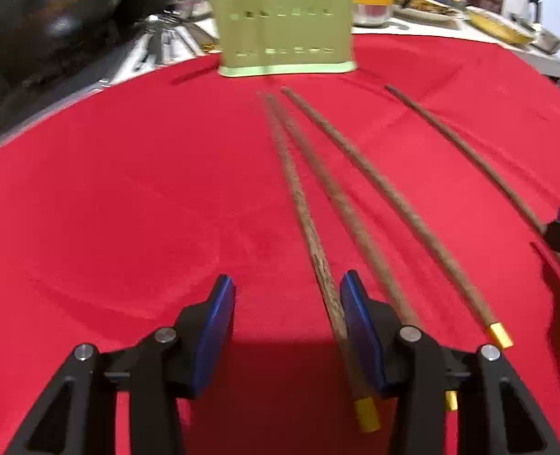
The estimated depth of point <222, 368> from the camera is 112 mm.
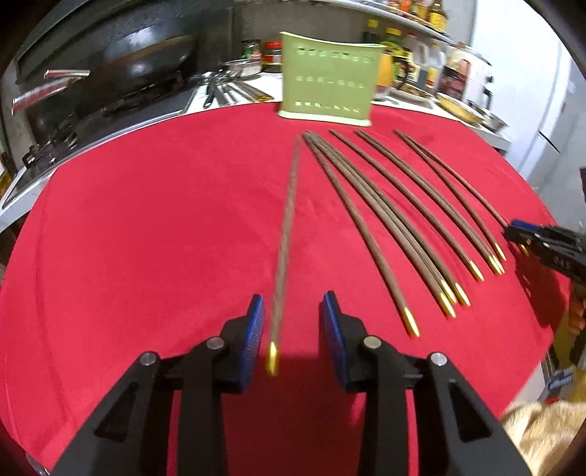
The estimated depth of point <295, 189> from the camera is 194 mm.
